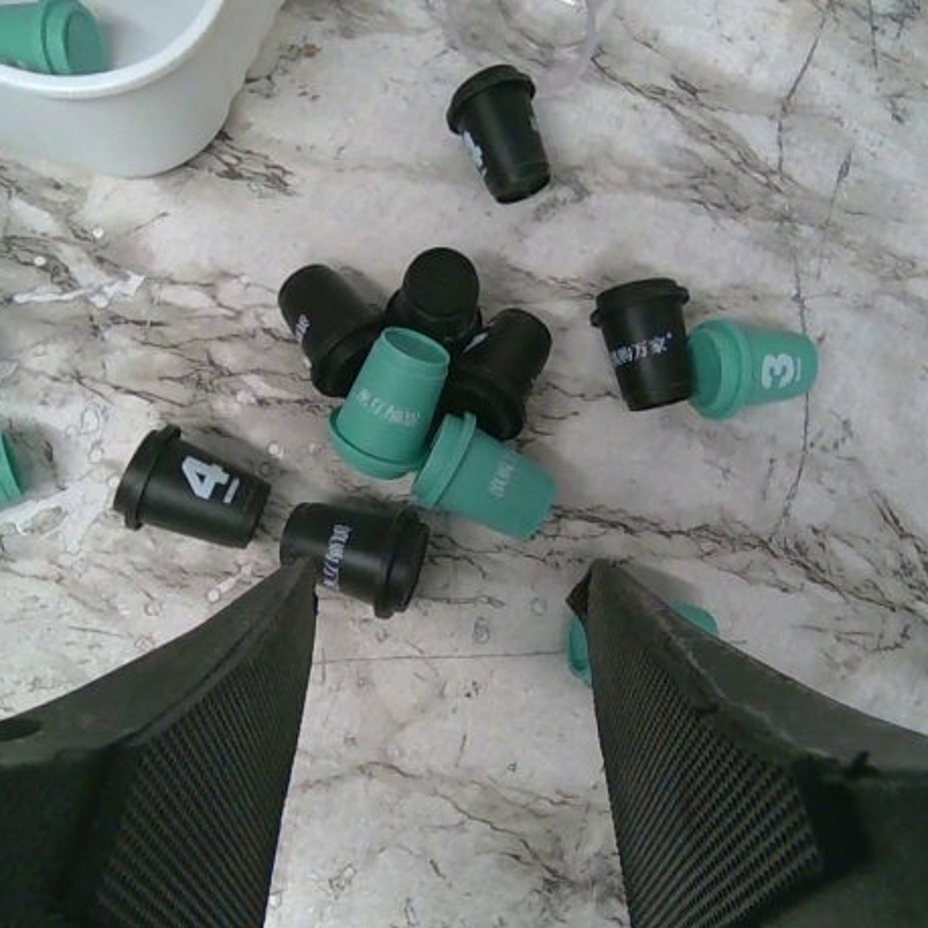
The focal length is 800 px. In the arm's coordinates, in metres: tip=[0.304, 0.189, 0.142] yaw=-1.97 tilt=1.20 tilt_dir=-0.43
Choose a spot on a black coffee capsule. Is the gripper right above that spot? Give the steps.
Black coffee capsule: pixel (369, 552)
Spot straight below the gripper: (418, 665)
Offset right in the image ≈ -0.016 m
Offset up in the image ≈ 0.031 m
Image right, in the arm's axes = (cos(yaw), sin(yaw)) = (cos(-1.97), sin(-1.97)) = (-0.389, -0.921)
Image up, in the arm's axes = (-sin(yaw), cos(yaw)) = (0.921, -0.389)
Move = offset right × image right + offset up × image up = -0.016 × (-0.389, -0.921) + 0.031 × (0.921, -0.389) = (0.035, 0.003) m
Goal = tip + move = (0.304, 0.189) + (0.035, 0.003) = (0.339, 0.192) m
Distance to move = √(0.035² + 0.003²) = 0.035 m
Lined up (within 0.02 m)? 0.035 ≥ 0.02, so no
